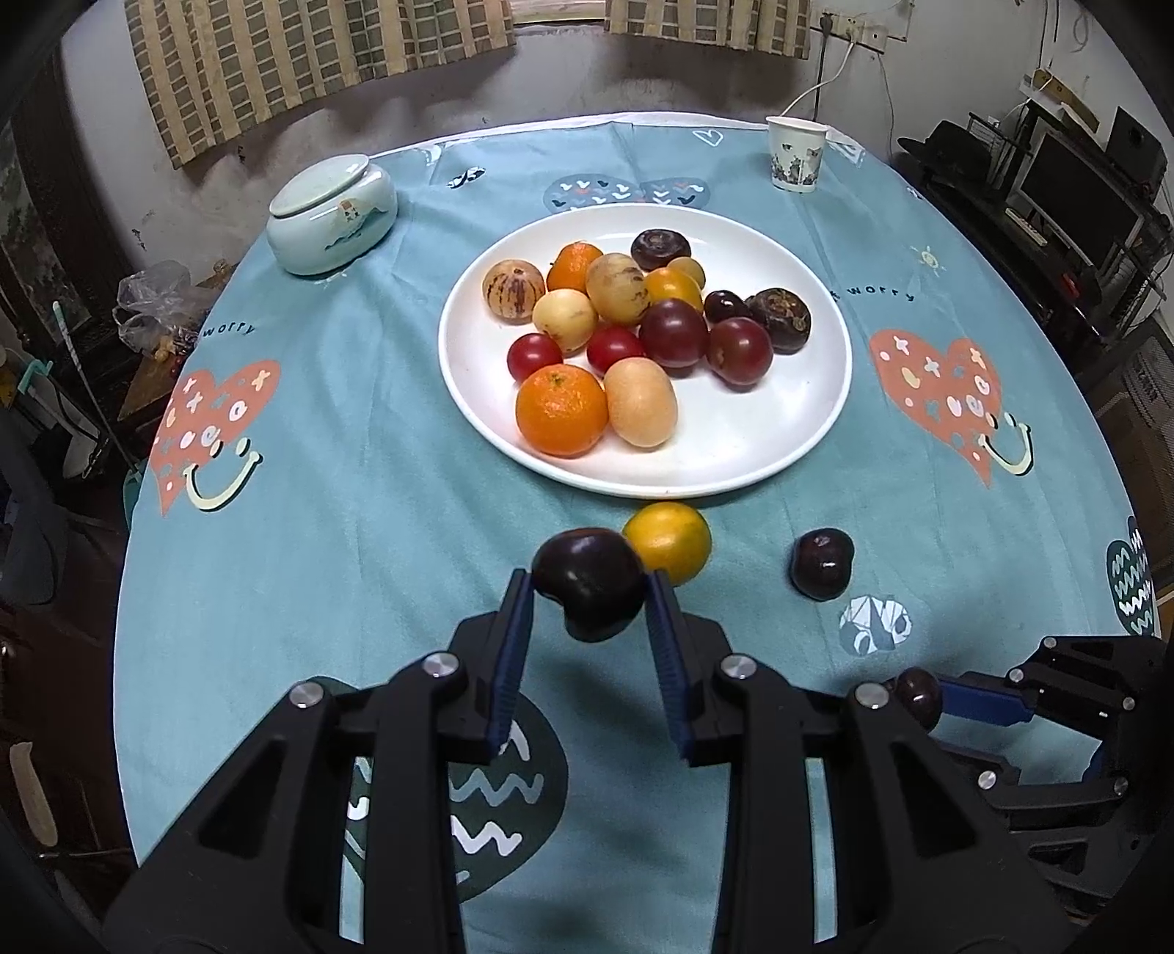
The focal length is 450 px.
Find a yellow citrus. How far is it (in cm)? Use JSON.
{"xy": [672, 540], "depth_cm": 18.7}
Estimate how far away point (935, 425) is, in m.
0.25
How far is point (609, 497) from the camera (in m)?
0.23
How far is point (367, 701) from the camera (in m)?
0.07
